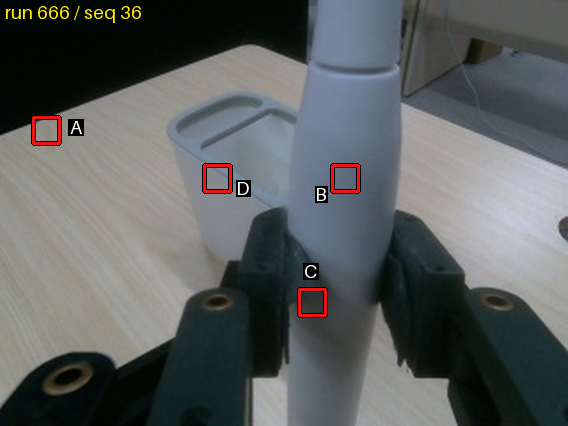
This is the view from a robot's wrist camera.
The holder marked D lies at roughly 22.6cm from the camera.
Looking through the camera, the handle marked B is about 7.7cm away.
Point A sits 46.9cm from the camera.
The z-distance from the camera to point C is 9.4cm.
